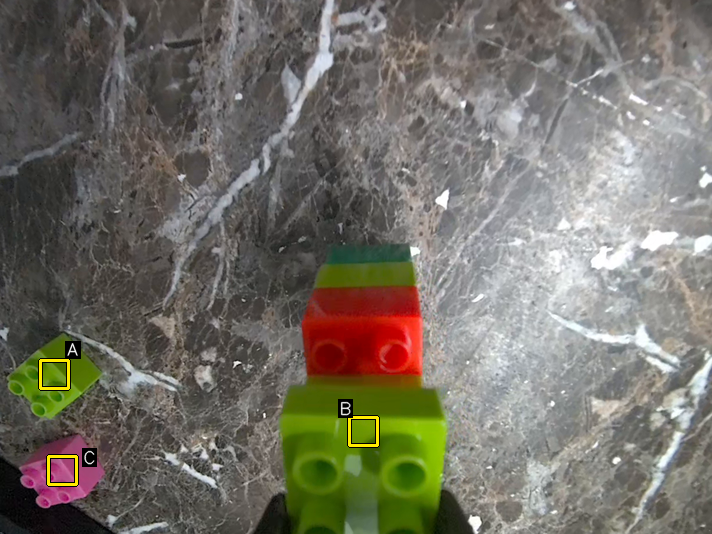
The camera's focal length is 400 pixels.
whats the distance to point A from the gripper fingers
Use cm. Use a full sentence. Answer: The gap from the gripper tips to point A is around 20.4 centimetres.
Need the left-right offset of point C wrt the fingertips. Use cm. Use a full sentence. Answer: To line the gripper up with point C, it needs to move 17.7 centimetres to the left.
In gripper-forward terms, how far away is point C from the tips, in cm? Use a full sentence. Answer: To be level with point C, the gripper must still advance 10.6 centimetres.
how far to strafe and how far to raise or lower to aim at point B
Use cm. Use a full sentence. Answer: For the TCP to aim directly at point B, the required in-plane correction is 0.2 centimetres to the right and 3.2 centimetres up.
